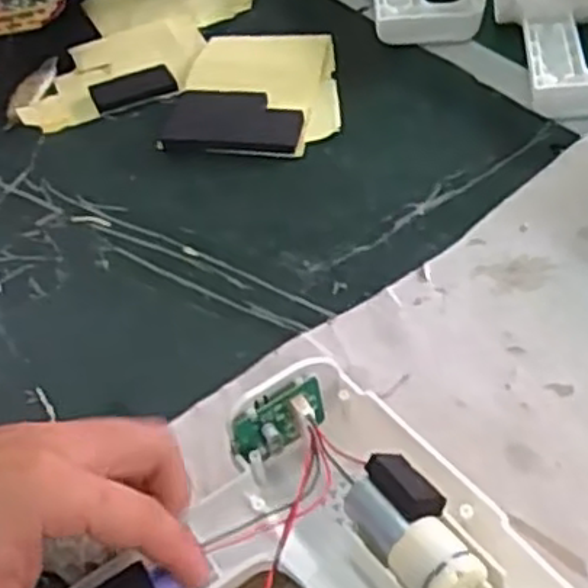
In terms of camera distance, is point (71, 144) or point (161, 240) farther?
point (71, 144)

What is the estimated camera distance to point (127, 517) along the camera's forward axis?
12.77 inches

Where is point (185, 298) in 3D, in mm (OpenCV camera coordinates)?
(-60, 1, 500)

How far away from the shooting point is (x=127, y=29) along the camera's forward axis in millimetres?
711

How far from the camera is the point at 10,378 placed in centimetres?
47.4

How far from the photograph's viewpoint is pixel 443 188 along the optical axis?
544 mm

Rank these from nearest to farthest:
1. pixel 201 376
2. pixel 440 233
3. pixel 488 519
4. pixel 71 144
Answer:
pixel 488 519 → pixel 201 376 → pixel 440 233 → pixel 71 144

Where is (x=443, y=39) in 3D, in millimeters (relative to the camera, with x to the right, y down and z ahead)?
(115, -194, 644)

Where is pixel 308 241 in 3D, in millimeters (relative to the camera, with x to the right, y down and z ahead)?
(9, -32, 523)

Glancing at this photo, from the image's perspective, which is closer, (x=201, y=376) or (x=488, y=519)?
(x=488, y=519)

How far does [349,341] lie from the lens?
18.28 inches

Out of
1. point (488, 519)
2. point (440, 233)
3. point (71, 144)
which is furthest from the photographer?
point (71, 144)

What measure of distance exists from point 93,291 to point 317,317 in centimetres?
13.3

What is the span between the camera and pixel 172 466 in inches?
13.93

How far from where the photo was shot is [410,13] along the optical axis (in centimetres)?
63.5

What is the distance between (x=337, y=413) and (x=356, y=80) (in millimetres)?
321

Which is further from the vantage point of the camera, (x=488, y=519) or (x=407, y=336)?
(x=407, y=336)

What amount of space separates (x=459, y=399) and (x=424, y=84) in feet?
0.929

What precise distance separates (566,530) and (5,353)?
30.0 centimetres

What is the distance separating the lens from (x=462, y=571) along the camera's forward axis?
329 mm

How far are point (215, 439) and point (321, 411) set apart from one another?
69 mm

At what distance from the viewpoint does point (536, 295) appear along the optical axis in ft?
1.556

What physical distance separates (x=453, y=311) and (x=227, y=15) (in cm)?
37.5
